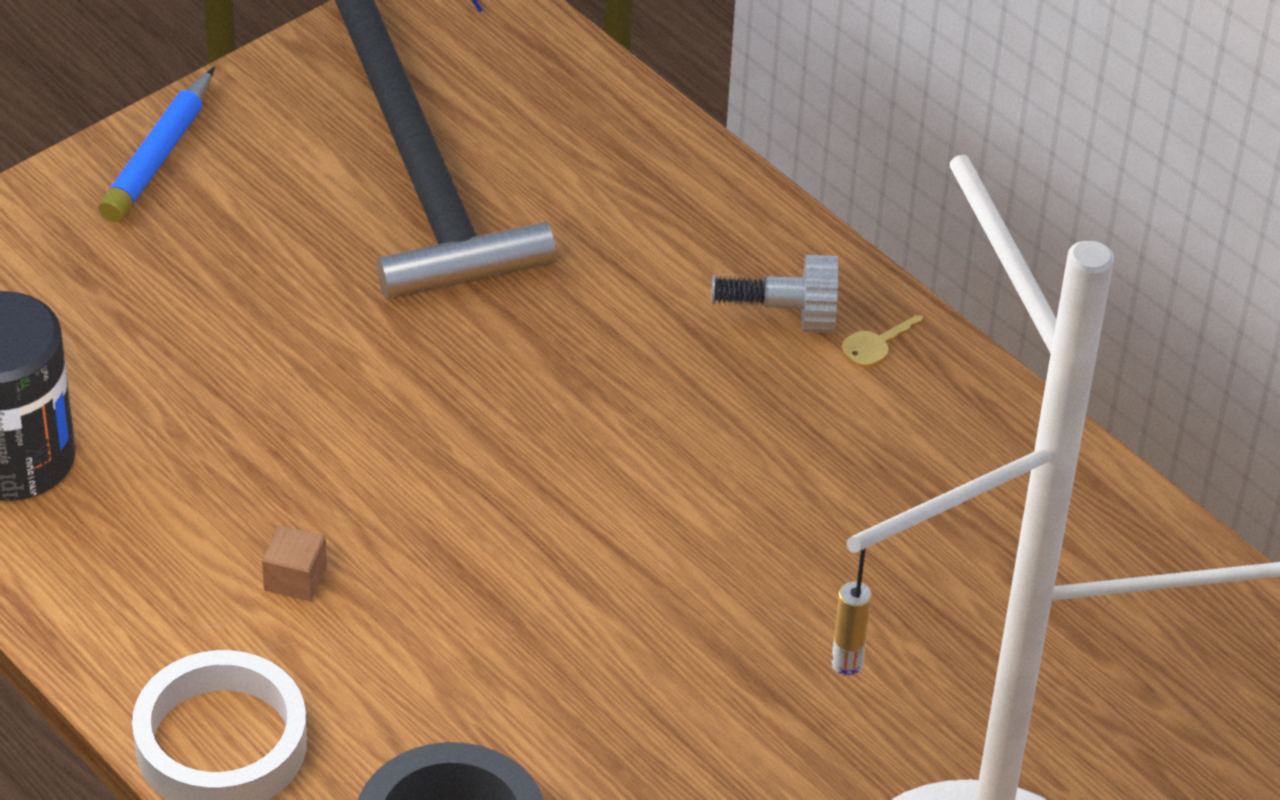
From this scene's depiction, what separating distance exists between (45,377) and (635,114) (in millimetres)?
492

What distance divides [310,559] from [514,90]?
0.449 meters

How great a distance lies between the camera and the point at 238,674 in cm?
205.1

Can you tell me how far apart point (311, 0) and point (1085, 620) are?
6.161 feet

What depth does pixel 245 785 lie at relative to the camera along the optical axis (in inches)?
78.44

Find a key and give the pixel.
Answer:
(873, 344)

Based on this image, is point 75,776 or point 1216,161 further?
point 75,776

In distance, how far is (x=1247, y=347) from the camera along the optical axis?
99.76 inches

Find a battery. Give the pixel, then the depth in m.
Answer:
(851, 629), 1.610 m

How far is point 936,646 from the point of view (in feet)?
6.898

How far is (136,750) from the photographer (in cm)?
201.7

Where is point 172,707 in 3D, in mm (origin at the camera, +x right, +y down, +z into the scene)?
(-264, 174, 2052)

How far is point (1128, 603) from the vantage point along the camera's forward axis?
2129 mm

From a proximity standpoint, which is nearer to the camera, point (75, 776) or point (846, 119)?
point (846, 119)

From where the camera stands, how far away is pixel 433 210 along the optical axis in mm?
2303

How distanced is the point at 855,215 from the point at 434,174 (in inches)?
23.64

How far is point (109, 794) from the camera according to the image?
10.192 ft

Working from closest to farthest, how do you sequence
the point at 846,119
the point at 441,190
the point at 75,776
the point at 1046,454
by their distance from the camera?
1. the point at 1046,454
2. the point at 441,190
3. the point at 846,119
4. the point at 75,776

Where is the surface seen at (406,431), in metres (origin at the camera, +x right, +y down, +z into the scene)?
(-0.142, 0.019, 2.202)
